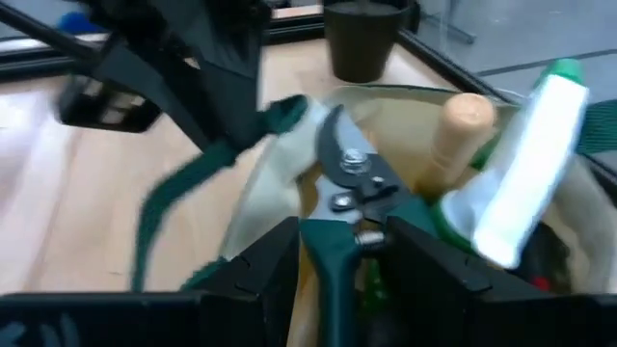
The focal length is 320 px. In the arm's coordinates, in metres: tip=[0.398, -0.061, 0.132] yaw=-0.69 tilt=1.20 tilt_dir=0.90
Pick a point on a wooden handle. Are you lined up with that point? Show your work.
Wooden handle: pixel (468, 111)
Going straight down, the gripper lands at: (341, 229)
Error right in the image ≈ 0.043 m
Error up in the image ≈ 0.024 m
Image right, in the arm's axes = (cos(yaw), sin(yaw)) = (cos(-0.69), sin(-0.69)) = (0.771, -0.637)
Image up, in the arm's axes = (-sin(yaw), cos(yaw)) = (0.637, 0.771)
Move = error right × image right + error up × image up = 0.043 × (0.771, -0.637) + 0.024 × (0.637, 0.771) = (0.048, -0.009) m
Target = tip + move = (0.398, -0.061) + (0.048, -0.009) = (0.446, -0.070) m
Length of the move = √(0.048² + (-0.009)²) = 0.049 m
Lined up (within 0.02 m)? 0.049 ≥ 0.02, so no
